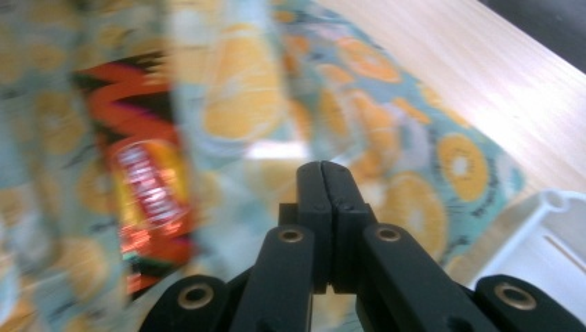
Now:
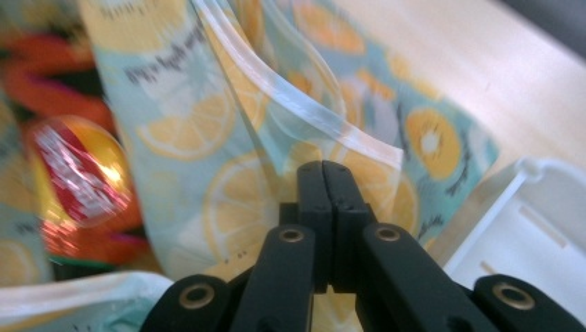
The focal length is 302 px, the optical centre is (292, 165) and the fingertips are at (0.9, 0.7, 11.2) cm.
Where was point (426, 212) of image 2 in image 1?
[453, 232]
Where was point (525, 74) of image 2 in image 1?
[552, 105]
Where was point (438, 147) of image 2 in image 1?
[467, 171]
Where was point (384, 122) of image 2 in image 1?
[418, 145]
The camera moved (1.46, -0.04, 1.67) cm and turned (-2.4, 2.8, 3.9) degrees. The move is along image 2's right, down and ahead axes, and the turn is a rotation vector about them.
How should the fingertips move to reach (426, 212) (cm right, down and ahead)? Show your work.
Same point in image 1: (453, 232)
Lens distortion: small
Without the rotation = (453, 232) rotated by (2.4, -2.8, -3.9) degrees = (437, 207)
Shift in x = 437 - 426 = 11 px
Pixels from centre = 437 - 292 = 145 px
Depth = (focal length * move right - pixels from centre * move ahead) / shift = (302 * 1.46 - 145 * 1.67) / 11 = (440.92 - 242.15) / 11 = 198.77 / 11 = 18.1 cm
Right of the camera = (x - centre x) * depth / focal length = (426 - 292) * 18.1 / 302 = 8.0 cm
Down from the camera = (y - centre y) * depth / focal length = (212 - 165) * 18.1 / 302 = 2.8 cm
From the fingertips = (right, down, depth) - fingertips = (8.0, 2.8, 18.1) - (0.9, 0.7, 11.2) = (7.1, 2.1, 6.9) cm
Is that point where the fingertips would close? no
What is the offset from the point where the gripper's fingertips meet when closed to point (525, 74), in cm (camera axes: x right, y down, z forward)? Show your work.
Same point in image 1: (552, 105)
Lens distortion: small
Without the rotation = (552, 105) rotated by (2.4, -2.8, -3.9) degrees = (525, 78)
Shift in y = 78 - 74 = 4 px, too small to triangulate
Depth by eye ≈ 26.8 cm
Right of the camera ≈ 21.0 cm
Down from the camera ≈ -8.3 cm
From the fingertips = (right, down, depth) - fingertips = (21.0, -8.3, 26.8) - (0.9, 0.7, 11.2) = (20.1, -9.0, 15.6) cm
Is that point where the fingertips would close? no
